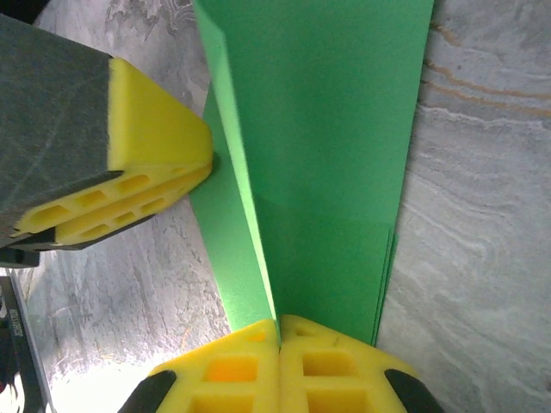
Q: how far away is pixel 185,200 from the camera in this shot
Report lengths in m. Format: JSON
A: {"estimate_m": 0.152}
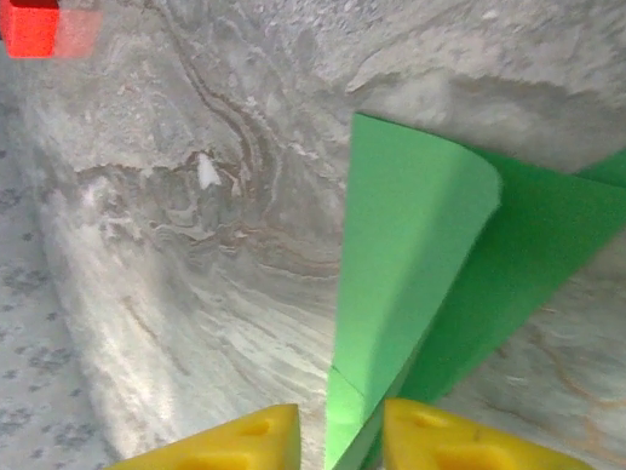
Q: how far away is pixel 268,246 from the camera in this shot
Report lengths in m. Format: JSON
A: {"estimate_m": 0.212}
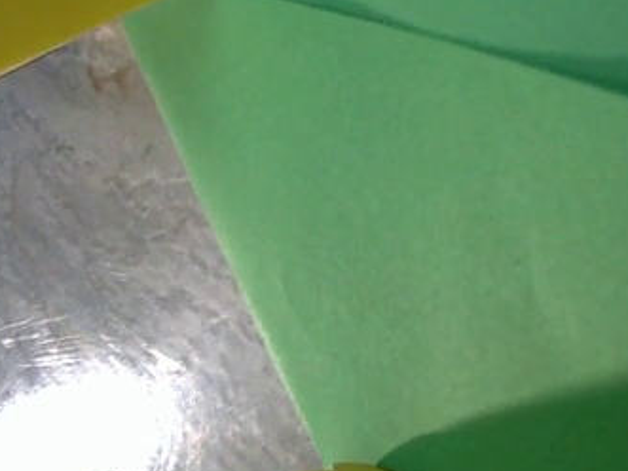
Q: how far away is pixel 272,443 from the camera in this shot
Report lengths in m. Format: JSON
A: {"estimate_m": 0.108}
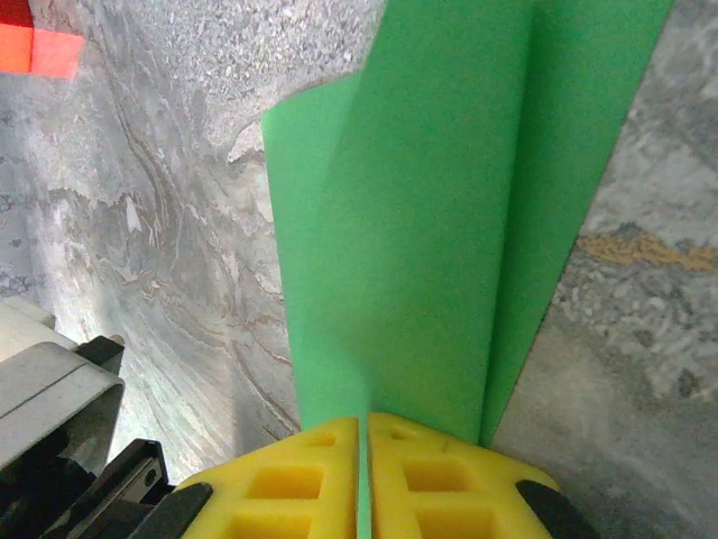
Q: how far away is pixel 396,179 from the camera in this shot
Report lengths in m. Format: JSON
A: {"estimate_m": 0.077}
